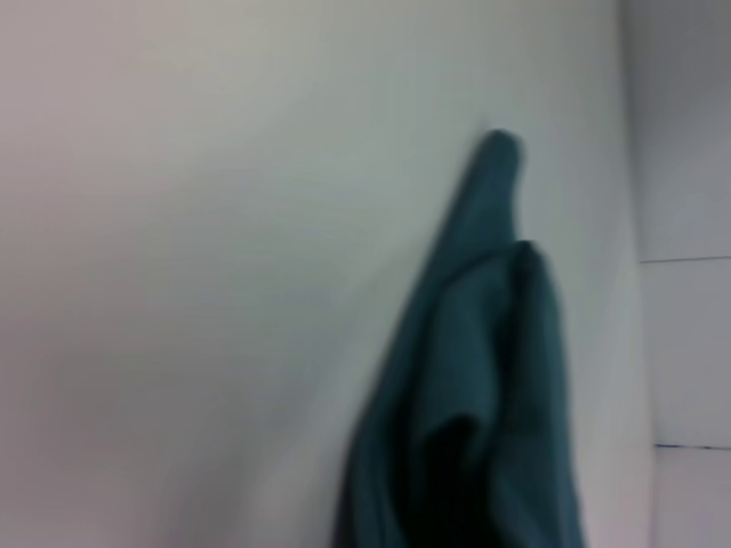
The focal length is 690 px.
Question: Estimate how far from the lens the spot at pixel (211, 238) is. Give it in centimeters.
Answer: Close to 13.8 centimeters.

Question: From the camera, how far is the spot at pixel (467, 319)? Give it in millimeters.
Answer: The spot at pixel (467, 319) sits about 239 millimeters away.

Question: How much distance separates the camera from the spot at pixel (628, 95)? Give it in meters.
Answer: Looks like 0.880 meters.

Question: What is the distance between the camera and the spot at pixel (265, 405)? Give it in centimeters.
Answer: Approximately 15.4 centimeters.

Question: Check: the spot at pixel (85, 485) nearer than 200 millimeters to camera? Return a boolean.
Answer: True

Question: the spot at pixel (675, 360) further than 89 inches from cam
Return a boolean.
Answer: False

